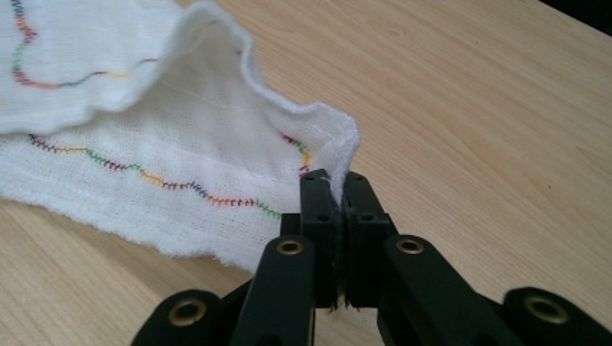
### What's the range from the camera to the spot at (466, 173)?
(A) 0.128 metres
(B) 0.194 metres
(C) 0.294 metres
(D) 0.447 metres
B

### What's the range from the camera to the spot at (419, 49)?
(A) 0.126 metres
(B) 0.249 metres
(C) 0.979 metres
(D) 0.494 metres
B

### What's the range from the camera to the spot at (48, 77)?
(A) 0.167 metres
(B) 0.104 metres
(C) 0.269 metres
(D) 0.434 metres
A

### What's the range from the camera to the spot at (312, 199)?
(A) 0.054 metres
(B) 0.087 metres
B

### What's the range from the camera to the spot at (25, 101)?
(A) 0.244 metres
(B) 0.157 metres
B

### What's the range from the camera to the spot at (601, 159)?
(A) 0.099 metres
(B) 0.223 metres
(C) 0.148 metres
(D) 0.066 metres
B

